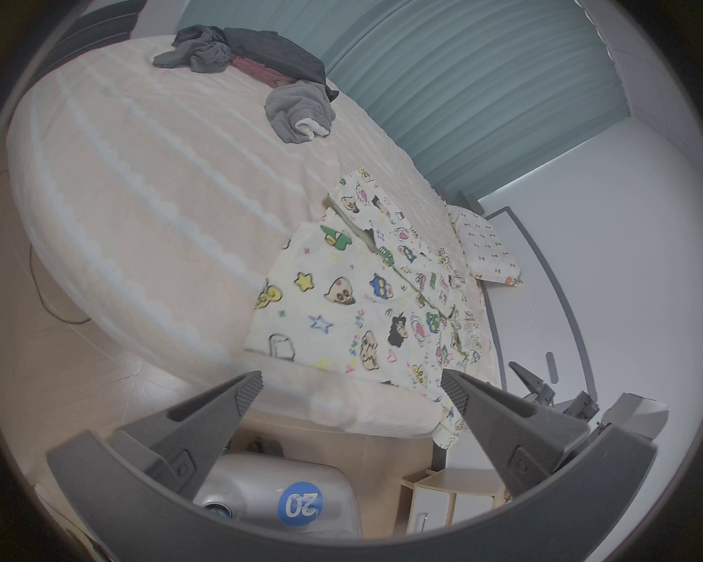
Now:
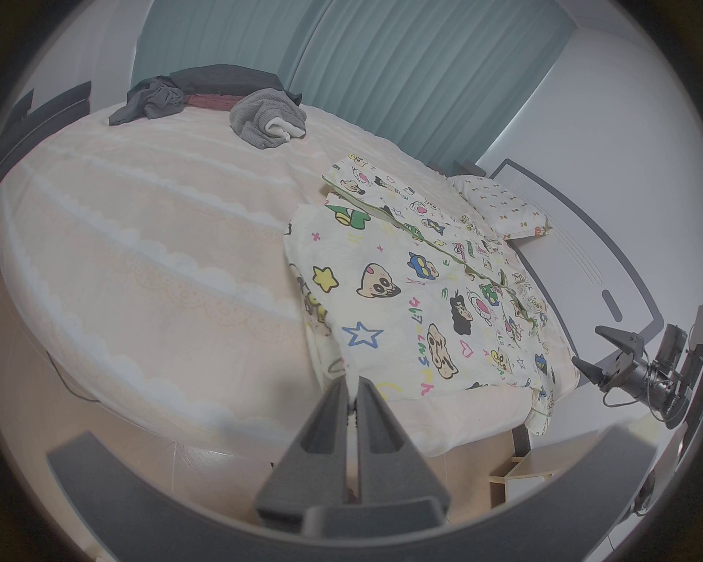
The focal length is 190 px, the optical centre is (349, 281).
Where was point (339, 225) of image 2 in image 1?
[326, 245]
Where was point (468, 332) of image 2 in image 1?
[399, 345]
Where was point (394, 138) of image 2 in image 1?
[412, 151]
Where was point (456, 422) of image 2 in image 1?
[368, 404]
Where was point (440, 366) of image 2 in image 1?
[365, 360]
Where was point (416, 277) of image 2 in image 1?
[371, 295]
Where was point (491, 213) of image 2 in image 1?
[471, 251]
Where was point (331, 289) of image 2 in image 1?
[307, 290]
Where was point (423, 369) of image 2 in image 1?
[350, 357]
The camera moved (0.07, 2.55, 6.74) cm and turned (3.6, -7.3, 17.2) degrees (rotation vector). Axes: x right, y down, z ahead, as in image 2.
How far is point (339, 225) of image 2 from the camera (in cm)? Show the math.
In image 1: (326, 245)
Lens distortion: small
With the camera's turn undone = (326, 245) rotated by (-3.6, 7.3, -17.2) degrees = (342, 262)
Parallax in y = 262 - 225 = 37 px
Pixels from centre = 262 - 281 = -19 px
Depth = (focal length × move down - pixels from centre × move ahead) / parallax = (190 × 2.55 - (-19) × 6.74) / 37 = (484.5 - (-128.06)) / 37 = 612.56 / 37 = 16.6 cm
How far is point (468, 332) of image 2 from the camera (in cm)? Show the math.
In image 1: (399, 345)
Lens distortion: too large to triangulate
Depth ≈ 19.7 cm
